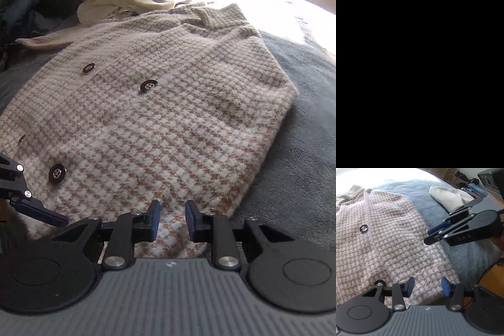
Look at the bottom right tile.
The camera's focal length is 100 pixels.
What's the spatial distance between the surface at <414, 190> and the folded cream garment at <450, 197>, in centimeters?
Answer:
19.9cm.
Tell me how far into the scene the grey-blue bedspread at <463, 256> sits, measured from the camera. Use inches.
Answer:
11.0in.
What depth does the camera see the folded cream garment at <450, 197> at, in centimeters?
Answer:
36.5cm.
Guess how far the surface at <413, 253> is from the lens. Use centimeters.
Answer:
22.4cm.
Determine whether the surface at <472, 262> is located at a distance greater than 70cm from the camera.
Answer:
No.
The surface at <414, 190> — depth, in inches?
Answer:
17.5in.
